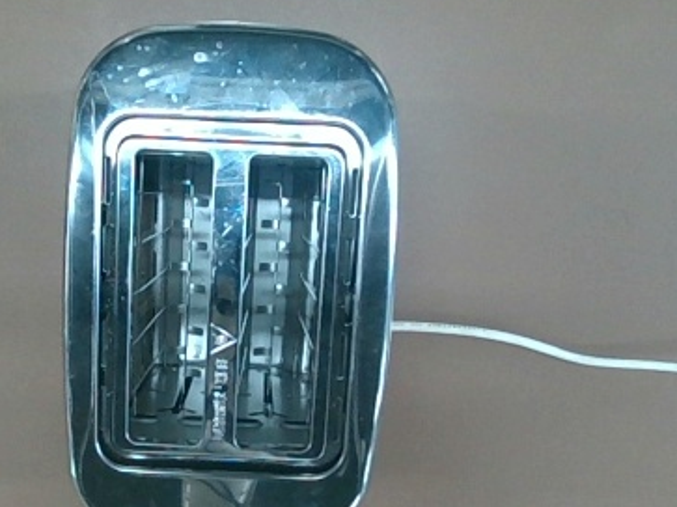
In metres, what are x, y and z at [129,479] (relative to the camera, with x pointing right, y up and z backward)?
(-0.100, -0.109, -0.331)

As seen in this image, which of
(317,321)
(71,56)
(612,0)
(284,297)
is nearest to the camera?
(317,321)

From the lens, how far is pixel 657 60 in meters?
0.532

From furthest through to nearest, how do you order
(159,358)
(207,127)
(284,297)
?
1. (284,297)
2. (159,358)
3. (207,127)

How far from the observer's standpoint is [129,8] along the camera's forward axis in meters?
0.488

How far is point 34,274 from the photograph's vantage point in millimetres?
496

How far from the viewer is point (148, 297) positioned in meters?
0.377

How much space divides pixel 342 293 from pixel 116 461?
13.5 cm

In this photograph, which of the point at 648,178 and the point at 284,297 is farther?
the point at 648,178

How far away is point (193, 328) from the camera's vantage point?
1.391ft

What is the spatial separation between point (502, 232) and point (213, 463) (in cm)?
28.5

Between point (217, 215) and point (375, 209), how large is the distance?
0.072 meters

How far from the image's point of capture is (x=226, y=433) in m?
0.338

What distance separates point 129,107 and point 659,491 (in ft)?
1.573

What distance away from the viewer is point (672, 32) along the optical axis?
53.1 centimetres

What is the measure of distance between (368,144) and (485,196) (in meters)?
0.214

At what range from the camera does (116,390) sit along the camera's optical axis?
0.332 metres

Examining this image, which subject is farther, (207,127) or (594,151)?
(594,151)

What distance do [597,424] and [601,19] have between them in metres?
0.286

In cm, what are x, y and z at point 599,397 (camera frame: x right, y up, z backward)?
(18.9, -10.7, -55.1)

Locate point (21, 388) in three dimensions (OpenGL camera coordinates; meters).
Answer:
(-0.233, -0.099, -0.501)

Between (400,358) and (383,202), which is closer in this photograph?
(383,202)

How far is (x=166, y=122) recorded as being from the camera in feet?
1.051
